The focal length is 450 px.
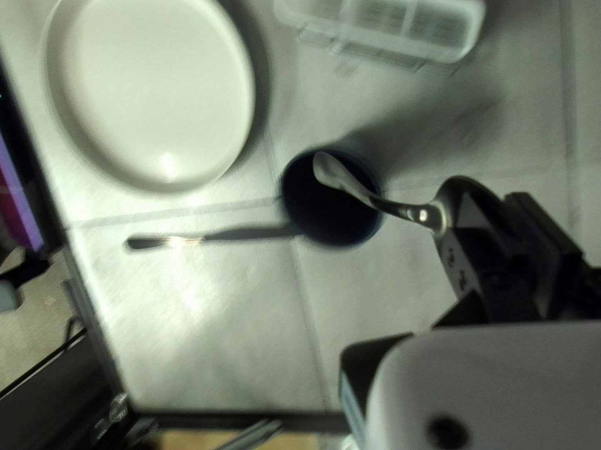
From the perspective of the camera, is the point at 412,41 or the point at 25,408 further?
the point at 25,408

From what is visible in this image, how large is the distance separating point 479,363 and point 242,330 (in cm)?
53.7

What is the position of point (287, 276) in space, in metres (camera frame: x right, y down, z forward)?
(-0.015, 0.063, 0.547)

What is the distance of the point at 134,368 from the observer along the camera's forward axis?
2.161 feet

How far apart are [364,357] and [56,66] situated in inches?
21.80

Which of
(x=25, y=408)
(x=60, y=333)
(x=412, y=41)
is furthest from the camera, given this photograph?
(x=60, y=333)

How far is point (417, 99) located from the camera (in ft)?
1.45

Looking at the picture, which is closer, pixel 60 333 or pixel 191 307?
pixel 191 307

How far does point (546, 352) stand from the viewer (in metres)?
0.08

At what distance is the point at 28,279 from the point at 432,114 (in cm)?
102.9

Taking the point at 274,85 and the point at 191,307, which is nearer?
the point at 274,85

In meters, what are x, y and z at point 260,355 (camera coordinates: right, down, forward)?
(-0.052, 0.173, 0.596)

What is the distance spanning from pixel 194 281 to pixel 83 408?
1067 millimetres

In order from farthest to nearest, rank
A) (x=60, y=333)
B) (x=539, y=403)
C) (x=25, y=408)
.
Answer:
(x=60, y=333) → (x=25, y=408) → (x=539, y=403)

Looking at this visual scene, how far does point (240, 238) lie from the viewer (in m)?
0.55

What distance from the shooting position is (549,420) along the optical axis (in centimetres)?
6.6

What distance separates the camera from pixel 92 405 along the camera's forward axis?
1391 millimetres

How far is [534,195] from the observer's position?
17.55 inches

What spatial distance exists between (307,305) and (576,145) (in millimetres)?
337

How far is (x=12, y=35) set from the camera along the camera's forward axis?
0.53 metres

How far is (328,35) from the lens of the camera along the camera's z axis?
1.453 ft

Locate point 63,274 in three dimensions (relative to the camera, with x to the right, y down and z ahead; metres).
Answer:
(-0.330, 0.069, 0.640)

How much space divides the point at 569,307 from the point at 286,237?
0.42m
